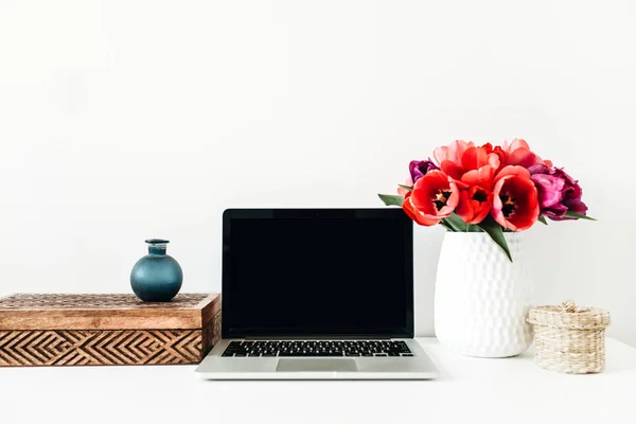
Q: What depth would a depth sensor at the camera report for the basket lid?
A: about 1.17 metres
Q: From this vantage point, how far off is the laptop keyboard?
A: about 1.26 metres
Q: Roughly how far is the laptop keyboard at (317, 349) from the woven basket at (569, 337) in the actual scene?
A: about 0.38 metres
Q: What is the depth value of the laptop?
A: about 1.34 metres
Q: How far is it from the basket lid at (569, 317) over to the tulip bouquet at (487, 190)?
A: about 0.22 metres
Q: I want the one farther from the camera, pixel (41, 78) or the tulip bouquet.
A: pixel (41, 78)
